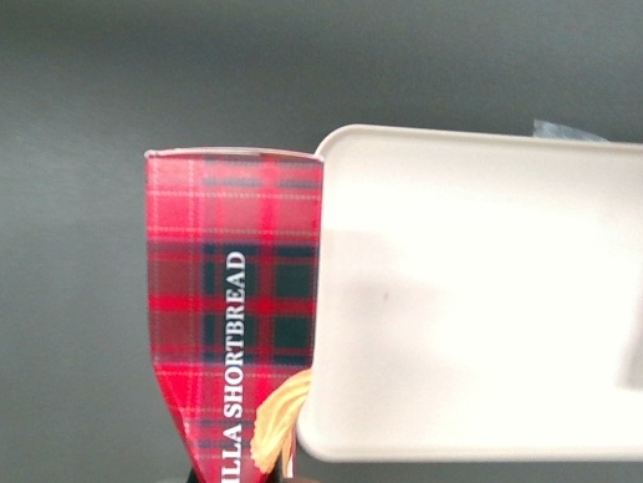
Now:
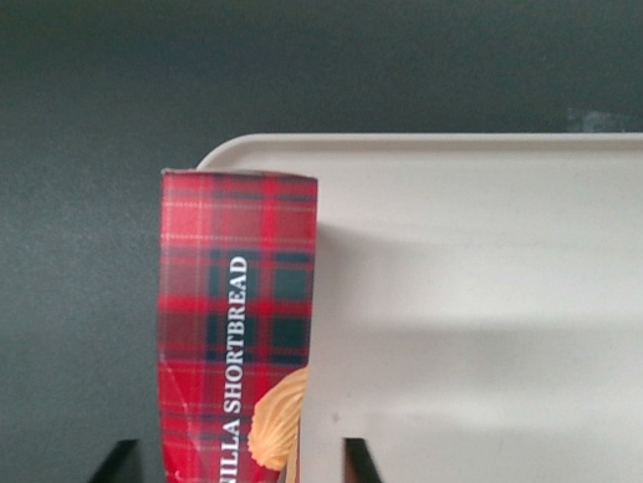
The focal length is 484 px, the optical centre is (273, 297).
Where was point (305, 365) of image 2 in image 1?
moved
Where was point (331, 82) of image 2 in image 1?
[400, 92]
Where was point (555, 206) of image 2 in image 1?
[520, 178]
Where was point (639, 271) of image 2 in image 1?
[561, 220]
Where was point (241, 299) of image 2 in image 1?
moved
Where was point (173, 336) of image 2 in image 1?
moved
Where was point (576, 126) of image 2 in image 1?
[537, 132]
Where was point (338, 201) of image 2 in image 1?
[398, 167]
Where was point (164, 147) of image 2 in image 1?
[297, 126]
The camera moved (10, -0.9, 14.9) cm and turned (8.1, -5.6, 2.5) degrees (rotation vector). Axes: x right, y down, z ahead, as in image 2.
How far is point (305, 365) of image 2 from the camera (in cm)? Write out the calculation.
Same point in image 1: it moved, so can't triangulate
Depth by eye ~ 12.7 cm
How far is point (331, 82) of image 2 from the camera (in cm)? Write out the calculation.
Same point in image 1: (400, 92)
Lens distortion: small
Corrected for the turn = (400, 92) rotated by (-8.1, 5.6, -2.5) degrees = (437, 158)
Shift in x = 437 - 331 = 106 px
Pixels from centre = 437 - 273 = 164 px
Depth = (focal length * move right - pixels from centre * move ahead) / shift = (484 * 10 - 164 * 14.9) / 106 = (4840 - 2443.6) / 106 = 2396.4 / 106 = 22.6 cm
